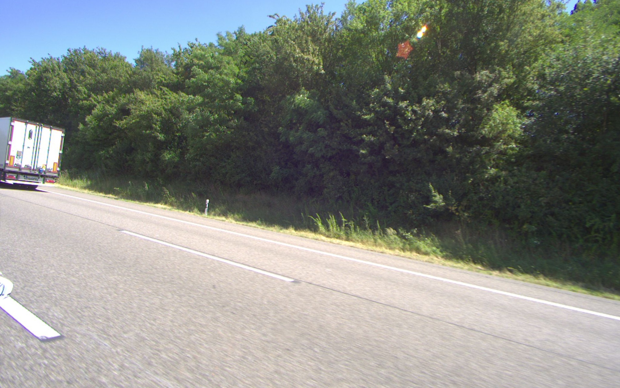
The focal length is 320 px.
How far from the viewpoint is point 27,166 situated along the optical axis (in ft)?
59.4

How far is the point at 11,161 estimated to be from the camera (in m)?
17.5

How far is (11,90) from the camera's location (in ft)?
161

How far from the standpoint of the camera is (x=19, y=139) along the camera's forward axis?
1931cm

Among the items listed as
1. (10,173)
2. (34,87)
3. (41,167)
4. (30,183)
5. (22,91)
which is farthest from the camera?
(22,91)

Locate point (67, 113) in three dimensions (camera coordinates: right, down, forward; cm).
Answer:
(-3433, -1216, 4487)

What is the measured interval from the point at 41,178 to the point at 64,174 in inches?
174

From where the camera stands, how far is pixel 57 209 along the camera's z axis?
494 inches

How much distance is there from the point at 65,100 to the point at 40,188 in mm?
24574

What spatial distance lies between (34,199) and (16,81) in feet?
163

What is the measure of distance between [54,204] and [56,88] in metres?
33.6

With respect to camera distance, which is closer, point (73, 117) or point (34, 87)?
point (73, 117)

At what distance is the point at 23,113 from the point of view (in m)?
43.5

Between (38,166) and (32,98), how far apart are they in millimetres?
29453

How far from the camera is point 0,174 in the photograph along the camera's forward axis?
18944 millimetres

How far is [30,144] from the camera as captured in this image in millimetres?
18122

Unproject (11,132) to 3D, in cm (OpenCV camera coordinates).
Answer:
(-1670, -378, 1777)

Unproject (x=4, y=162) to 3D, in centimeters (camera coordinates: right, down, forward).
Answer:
(-1706, -216, 1772)

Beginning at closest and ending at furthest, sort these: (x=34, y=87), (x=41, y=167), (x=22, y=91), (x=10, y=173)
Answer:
(x=10, y=173) → (x=41, y=167) → (x=34, y=87) → (x=22, y=91)

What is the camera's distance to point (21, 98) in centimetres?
4701

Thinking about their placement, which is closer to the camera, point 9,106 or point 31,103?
point 31,103

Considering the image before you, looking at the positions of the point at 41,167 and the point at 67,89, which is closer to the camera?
the point at 41,167

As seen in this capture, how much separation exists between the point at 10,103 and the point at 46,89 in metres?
20.3
